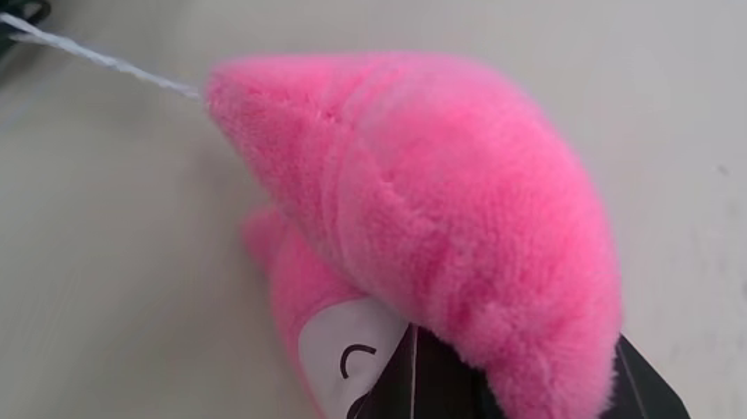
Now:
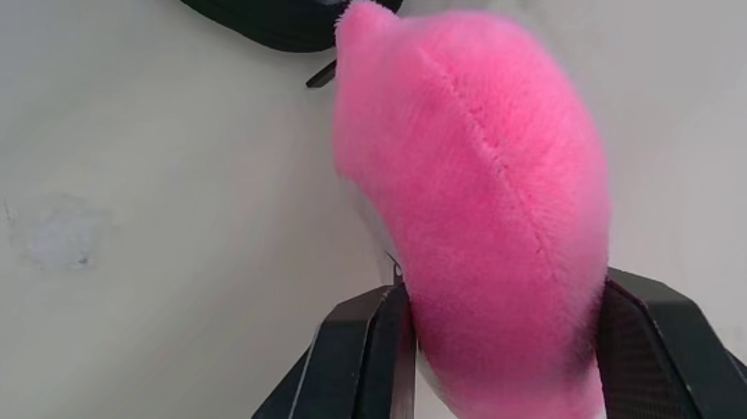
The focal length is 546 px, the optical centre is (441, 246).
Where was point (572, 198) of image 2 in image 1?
moved
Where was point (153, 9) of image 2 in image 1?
out of view
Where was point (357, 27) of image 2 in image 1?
moved
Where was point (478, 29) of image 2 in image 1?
moved
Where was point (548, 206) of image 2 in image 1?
moved
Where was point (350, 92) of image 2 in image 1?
moved
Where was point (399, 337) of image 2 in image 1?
on the gripper
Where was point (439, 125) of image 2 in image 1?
moved
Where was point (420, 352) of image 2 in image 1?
on the gripper
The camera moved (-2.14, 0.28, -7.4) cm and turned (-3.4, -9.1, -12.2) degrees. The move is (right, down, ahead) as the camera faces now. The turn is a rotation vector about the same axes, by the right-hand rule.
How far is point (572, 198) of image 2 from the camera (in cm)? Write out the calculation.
Match in image 1: it moved, so can't triangulate
Estimated depth: about 7.8 cm
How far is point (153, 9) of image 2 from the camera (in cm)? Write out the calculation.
Match in image 1: out of view, so can't triangulate
Estimated depth: about 18.3 cm
